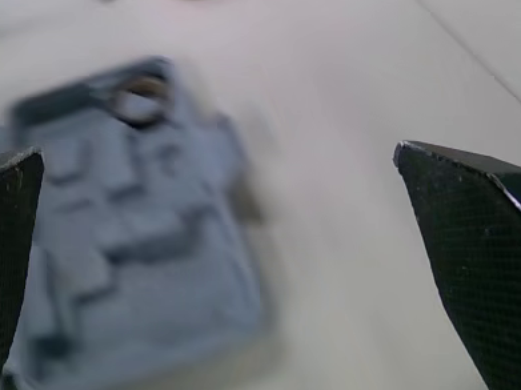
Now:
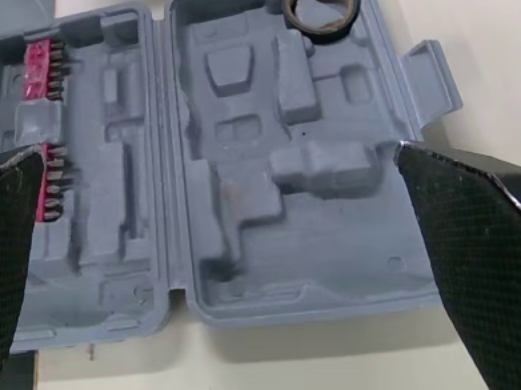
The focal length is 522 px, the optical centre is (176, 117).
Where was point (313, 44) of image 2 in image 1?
[137, 132]
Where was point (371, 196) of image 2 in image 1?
[190, 256]
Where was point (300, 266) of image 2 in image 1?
[131, 332]
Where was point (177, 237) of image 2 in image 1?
hidden
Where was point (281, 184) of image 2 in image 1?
[111, 256]
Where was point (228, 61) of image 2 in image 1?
[62, 155]
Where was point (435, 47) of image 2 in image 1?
[231, 122]
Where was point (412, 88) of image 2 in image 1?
[214, 156]
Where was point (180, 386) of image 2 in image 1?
out of view
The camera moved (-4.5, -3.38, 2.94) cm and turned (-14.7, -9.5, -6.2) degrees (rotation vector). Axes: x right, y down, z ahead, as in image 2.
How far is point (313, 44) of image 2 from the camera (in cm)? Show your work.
In image 1: (137, 132)
Lens distortion: small
Corrected for the turn = (137, 132) rotated by (14.7, 9.5, 6.2) degrees = (230, -4)
Shift in x = 230 − 313 = -83 px
Pixels from centre = 230 − 176 = 54 px
Depth = (focal length × move right − pixels from centre × move ahead) ÷ shift = (522 × (-4.5) − 54 × 2.94) ÷ (-83) = (-2349 − 158.76) ÷ (-83) = -2507.76 ÷ (-83) = 30.2 cm
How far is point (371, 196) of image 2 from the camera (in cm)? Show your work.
In image 1: (190, 256)
Lens distortion: small
Corrected for the turn = (190, 256) rotated by (14.7, 9.5, 6.2) degrees = (268, 125)
Shift in x = 268 − 371 = -103 px
Pixels from centre = 268 − 176 = 92 px
Depth = (focal length × move right − pixels from centre × move ahead) ÷ shift = (522 × (-4.5) − 92 × 2.94) ÷ (-103) = (-2349 − 270.48) ÷ (-103) = -2619.48 ÷ (-103) = 25.4 cm
